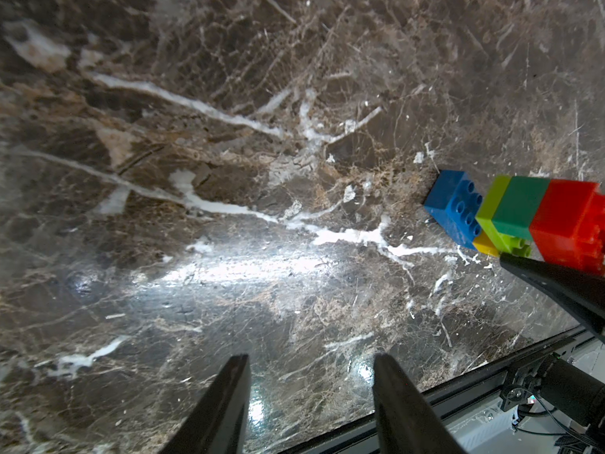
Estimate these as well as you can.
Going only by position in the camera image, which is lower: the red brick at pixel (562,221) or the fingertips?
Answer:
The fingertips
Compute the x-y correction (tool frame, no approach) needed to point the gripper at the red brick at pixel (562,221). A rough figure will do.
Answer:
Right by 5 in, up by 1 in
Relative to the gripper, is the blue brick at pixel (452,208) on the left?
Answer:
No
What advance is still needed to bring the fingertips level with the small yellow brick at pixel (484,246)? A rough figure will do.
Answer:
4 in
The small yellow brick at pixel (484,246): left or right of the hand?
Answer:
Right
